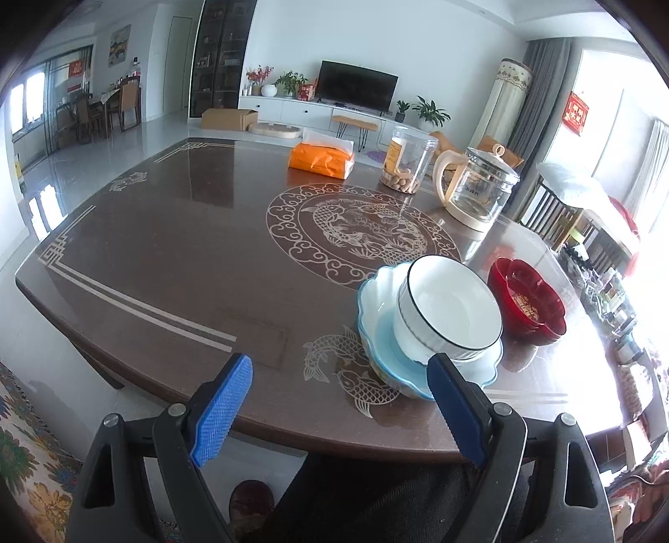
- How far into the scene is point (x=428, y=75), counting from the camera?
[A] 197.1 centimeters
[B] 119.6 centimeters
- [A] 197.1 centimeters
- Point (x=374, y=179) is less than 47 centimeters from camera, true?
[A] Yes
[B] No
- [B] No
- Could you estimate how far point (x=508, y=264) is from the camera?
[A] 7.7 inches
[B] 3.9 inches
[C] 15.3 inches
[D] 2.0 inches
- [C] 15.3 inches
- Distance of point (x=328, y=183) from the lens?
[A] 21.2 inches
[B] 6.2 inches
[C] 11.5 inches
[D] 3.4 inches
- [A] 21.2 inches
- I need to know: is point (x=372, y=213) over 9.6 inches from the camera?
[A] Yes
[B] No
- [A] Yes
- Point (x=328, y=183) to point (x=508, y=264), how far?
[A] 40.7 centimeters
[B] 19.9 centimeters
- [A] 40.7 centimeters
